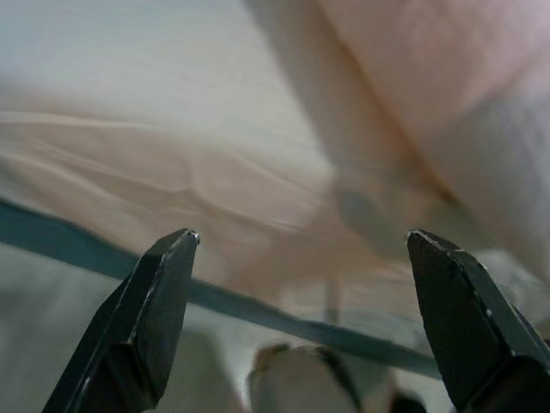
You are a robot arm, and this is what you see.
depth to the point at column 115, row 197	33.3 centimetres
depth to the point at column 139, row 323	6.9 centimetres
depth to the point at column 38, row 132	29.5 centimetres
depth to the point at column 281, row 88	29.8 centimetres
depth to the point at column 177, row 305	9.0 centimetres
